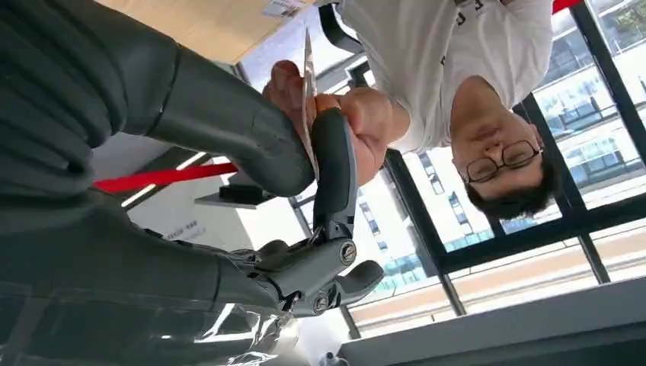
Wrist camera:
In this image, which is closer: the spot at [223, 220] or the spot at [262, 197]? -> The spot at [262, 197]
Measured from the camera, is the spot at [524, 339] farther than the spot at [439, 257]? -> No
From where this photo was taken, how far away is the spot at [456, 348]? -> 10.3 feet
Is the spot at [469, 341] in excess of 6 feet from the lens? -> Yes
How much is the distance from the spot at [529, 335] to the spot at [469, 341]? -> 1.7 feet
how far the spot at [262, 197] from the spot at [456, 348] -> 9.3 feet
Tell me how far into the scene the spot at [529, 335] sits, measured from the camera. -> 9.5 feet
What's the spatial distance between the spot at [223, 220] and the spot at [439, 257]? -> 7.3 feet
